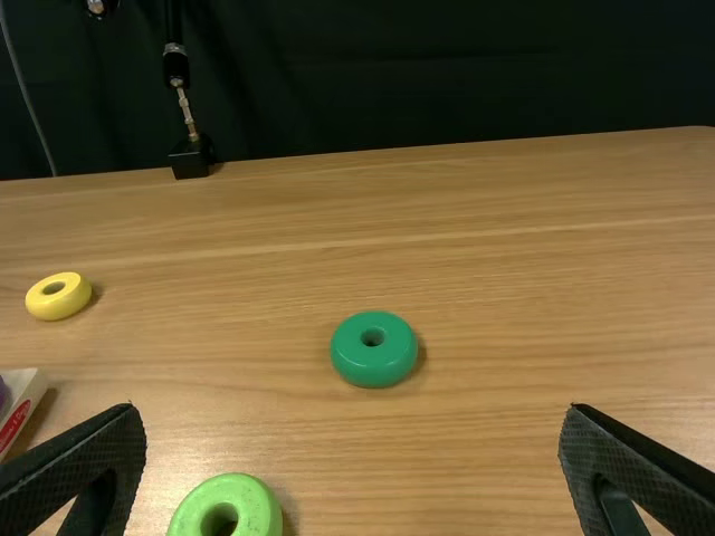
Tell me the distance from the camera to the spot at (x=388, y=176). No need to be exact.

21 inches

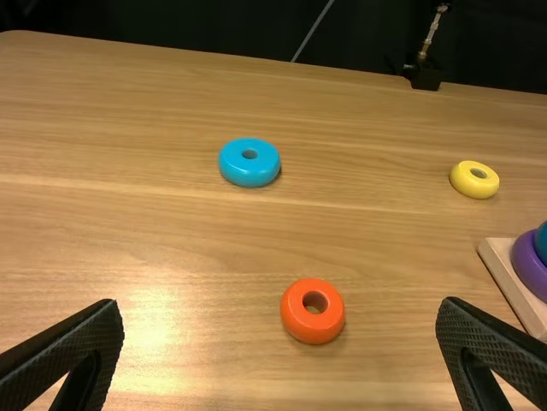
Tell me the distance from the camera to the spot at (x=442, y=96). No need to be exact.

22 inches

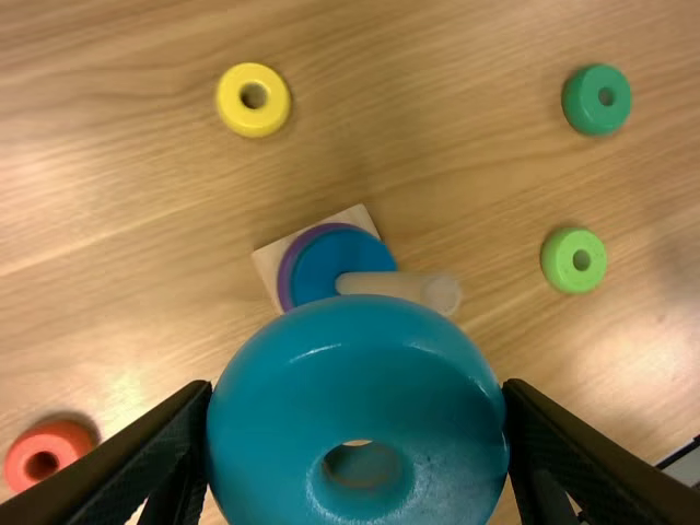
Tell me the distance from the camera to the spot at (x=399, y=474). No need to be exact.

3 inches

